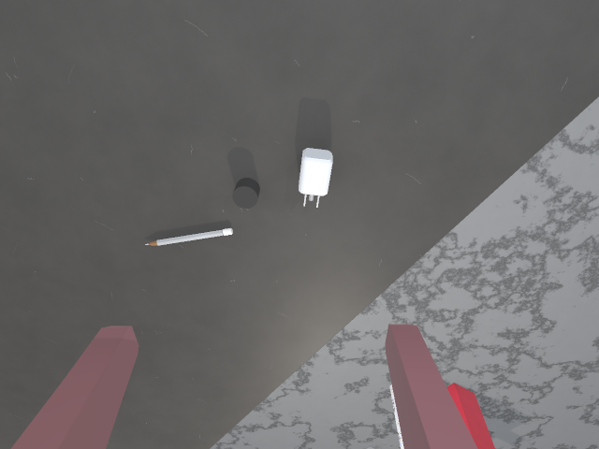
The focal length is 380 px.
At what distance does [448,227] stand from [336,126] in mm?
167

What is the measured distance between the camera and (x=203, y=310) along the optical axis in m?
0.495

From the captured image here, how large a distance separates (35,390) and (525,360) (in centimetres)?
191.5

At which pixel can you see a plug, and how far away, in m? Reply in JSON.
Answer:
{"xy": [314, 173], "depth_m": 0.352}

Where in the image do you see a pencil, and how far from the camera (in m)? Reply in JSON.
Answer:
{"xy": [192, 237], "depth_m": 0.424}

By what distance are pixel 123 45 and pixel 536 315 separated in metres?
1.816

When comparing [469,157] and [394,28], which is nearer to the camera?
[394,28]

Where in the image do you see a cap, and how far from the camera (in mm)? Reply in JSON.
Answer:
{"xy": [246, 193], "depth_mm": 376}

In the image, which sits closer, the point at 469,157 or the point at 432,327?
the point at 469,157

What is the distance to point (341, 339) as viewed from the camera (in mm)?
1749

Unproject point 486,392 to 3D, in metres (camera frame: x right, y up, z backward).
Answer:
(0.938, -0.844, -1.921)

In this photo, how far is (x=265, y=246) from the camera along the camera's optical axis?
435mm

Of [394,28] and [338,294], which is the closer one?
[394,28]

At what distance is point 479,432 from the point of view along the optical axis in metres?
1.715

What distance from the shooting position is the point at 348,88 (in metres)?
0.337

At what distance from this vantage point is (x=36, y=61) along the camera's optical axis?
335 mm

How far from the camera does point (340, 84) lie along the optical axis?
1.099 ft

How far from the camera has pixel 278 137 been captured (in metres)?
0.364

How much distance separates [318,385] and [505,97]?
1.865 m

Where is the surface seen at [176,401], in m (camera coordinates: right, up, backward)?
(-0.197, -0.284, -0.612)
